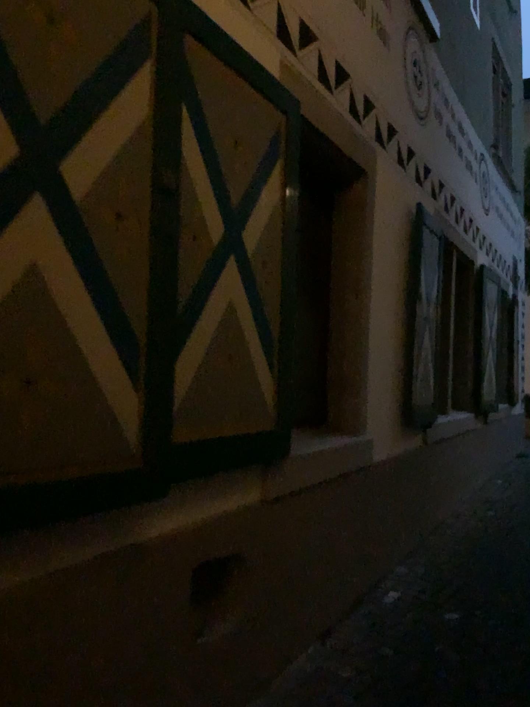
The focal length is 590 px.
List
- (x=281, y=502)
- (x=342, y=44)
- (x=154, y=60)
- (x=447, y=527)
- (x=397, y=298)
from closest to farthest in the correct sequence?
(x=154, y=60) → (x=281, y=502) → (x=342, y=44) → (x=397, y=298) → (x=447, y=527)

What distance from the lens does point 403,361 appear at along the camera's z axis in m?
4.05

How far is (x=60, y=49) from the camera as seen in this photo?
4.55 ft

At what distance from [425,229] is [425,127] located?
843 mm

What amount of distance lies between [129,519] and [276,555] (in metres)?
0.96

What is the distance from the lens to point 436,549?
163 inches

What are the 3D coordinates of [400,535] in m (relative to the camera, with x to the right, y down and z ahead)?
(0.92, 1.28, 3.99)

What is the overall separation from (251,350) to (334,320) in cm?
132

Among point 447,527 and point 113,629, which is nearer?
point 113,629

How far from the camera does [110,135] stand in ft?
4.98

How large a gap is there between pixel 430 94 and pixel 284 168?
2.81 meters

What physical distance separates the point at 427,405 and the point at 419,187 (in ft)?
5.38

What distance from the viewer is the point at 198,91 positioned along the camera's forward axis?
1908mm

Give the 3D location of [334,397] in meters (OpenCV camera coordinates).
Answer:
(0.40, 0.30, 3.41)

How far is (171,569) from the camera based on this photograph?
6.18ft

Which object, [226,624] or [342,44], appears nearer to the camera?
[226,624]

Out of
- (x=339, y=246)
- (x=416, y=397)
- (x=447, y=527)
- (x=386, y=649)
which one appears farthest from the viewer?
(x=447, y=527)

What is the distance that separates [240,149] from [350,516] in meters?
2.02

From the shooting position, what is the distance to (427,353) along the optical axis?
14.6 feet

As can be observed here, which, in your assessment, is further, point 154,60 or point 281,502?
point 281,502

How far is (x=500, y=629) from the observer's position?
2963mm

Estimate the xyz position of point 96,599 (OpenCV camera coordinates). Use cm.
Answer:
(-45, 68, 160)

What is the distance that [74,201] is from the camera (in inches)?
55.9
